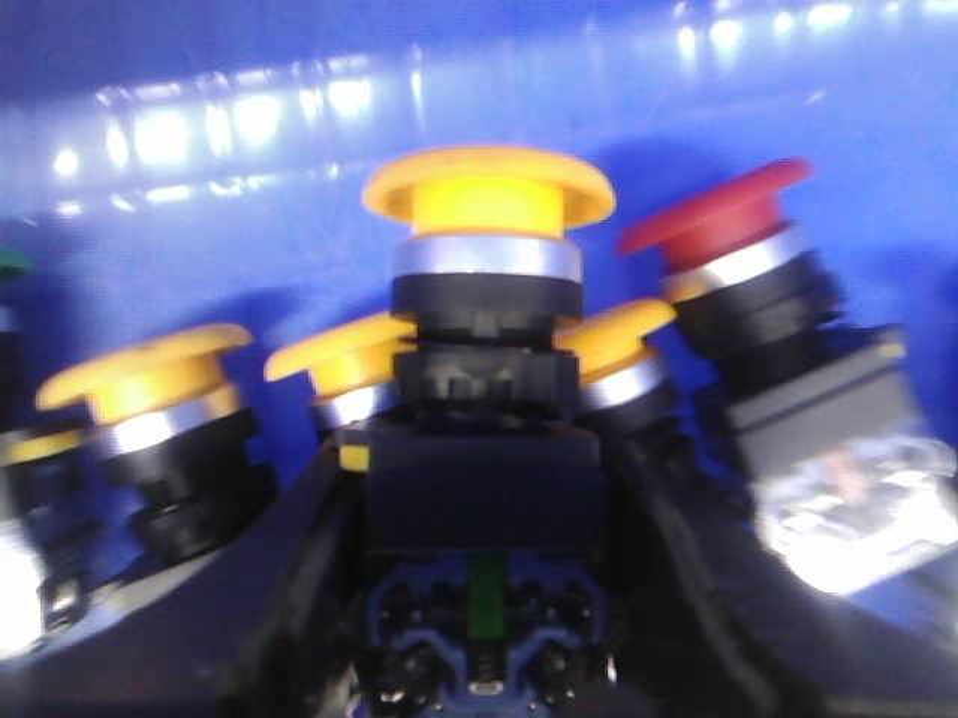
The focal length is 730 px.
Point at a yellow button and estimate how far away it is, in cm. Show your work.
Pixel: (606, 343)
Edges: (607, 311), (630, 364)
Size in the image = sqrt((630 - 607)^2 + (364 - 311)^2) = 58 px
Physical size ≈ 1.1 cm
Depth = focal length * physical size / size in the image = 730 * 1.1 / 58 = 13.8 cm
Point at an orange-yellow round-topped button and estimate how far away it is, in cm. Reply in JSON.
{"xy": [154, 374], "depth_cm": 13.2}
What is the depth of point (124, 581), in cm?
13.5
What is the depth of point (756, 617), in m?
0.070
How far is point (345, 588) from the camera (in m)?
0.099
